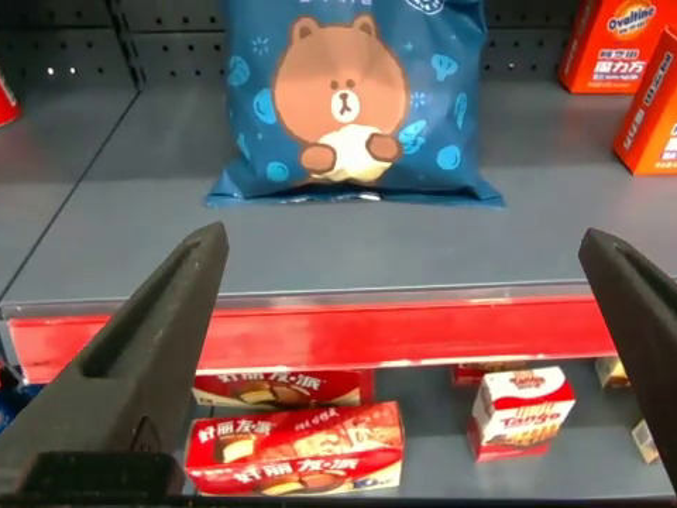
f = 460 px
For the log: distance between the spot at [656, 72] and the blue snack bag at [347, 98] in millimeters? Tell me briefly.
It comes to 224 millimetres.
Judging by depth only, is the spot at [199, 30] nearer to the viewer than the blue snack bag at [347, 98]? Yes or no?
no
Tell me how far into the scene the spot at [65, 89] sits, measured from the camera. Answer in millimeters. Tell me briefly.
I'd say 486 millimetres.
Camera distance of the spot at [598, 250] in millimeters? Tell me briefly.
The spot at [598, 250] sits about 109 millimetres away.
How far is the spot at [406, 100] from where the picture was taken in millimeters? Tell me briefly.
Looks like 305 millimetres.
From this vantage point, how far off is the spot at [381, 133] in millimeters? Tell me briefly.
About 309 millimetres.
